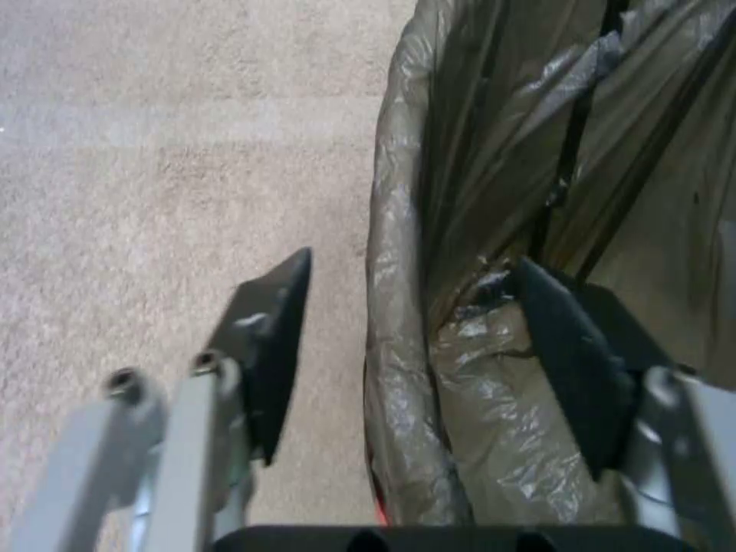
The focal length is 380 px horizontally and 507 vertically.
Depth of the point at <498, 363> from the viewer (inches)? 12.6 in.
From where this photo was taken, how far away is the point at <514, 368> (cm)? 31.7 cm.
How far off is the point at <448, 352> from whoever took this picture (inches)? 12.7 in.
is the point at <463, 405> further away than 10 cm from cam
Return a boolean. True
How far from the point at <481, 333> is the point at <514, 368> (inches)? 1.4 in.
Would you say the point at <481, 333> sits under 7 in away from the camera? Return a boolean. False
